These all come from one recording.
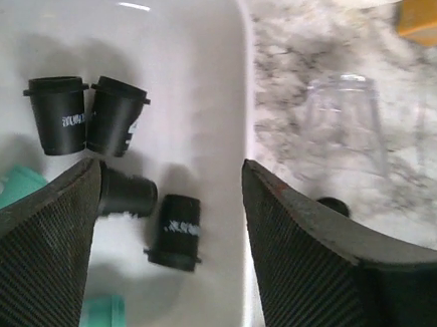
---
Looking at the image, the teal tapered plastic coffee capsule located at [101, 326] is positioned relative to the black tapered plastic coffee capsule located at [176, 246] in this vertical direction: down.
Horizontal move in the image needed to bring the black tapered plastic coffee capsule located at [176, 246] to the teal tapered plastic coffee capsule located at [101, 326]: left.
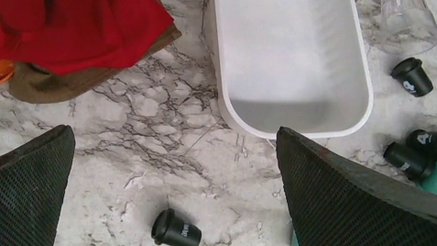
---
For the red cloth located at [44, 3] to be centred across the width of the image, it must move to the right.
